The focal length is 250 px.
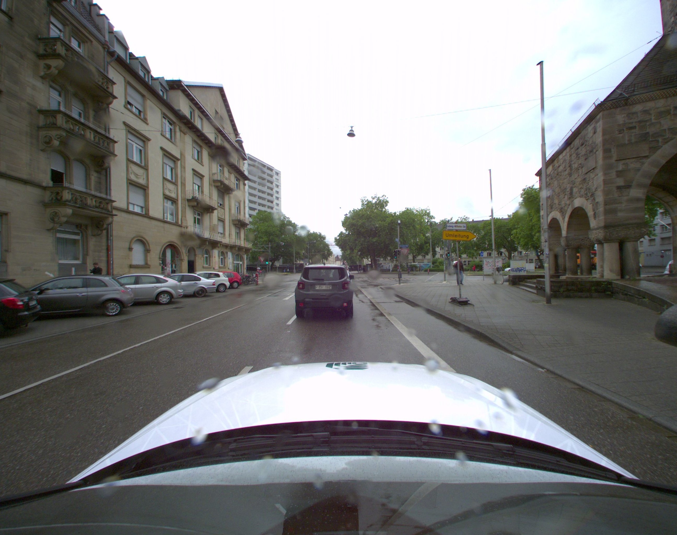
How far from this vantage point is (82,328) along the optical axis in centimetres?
772

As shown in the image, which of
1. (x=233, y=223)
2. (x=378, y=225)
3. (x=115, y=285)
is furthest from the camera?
(x=378, y=225)

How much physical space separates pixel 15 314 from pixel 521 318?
13.0 meters

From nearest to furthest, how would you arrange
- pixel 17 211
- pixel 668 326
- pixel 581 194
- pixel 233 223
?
pixel 668 326 < pixel 581 194 < pixel 17 211 < pixel 233 223

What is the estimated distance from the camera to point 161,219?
68.2 ft

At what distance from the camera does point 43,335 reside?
22.4 feet

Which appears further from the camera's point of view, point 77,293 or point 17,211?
point 17,211

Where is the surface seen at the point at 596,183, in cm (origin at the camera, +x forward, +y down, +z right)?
(923, -296, 923)

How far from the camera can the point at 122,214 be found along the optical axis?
1696 cm

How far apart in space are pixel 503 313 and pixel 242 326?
730cm

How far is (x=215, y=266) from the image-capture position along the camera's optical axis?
2929cm

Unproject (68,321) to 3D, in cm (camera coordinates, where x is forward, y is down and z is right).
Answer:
(844, 183, -917)

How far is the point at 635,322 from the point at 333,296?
6.83 metres

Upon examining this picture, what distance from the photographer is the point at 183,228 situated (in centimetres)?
2355

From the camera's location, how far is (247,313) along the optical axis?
30.0ft

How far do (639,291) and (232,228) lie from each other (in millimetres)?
36550

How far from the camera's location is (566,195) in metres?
11.8

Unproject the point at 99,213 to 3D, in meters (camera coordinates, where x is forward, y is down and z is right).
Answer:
(14.25, -2.90, -13.71)

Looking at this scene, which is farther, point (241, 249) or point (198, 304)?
point (241, 249)

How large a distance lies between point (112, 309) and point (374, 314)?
31.7 feet

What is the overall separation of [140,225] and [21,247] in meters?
7.20

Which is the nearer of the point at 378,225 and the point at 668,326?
the point at 668,326

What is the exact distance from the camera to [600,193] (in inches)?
354
